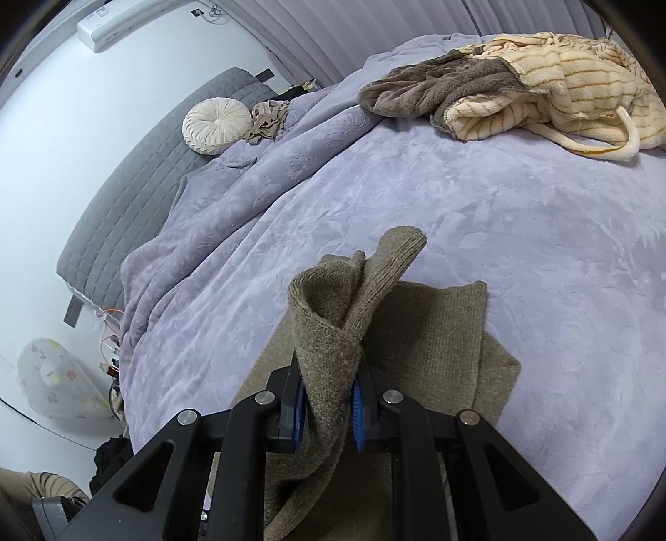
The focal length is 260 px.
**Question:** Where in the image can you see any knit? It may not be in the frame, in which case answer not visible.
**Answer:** [329, 333]

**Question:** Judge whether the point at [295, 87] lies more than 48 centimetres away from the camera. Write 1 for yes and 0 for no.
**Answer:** 1

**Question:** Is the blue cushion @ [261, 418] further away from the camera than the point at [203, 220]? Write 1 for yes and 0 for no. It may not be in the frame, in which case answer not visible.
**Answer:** not visible

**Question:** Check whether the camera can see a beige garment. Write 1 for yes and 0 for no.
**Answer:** 1

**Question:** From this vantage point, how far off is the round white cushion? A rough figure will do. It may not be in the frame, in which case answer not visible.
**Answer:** 102 centimetres

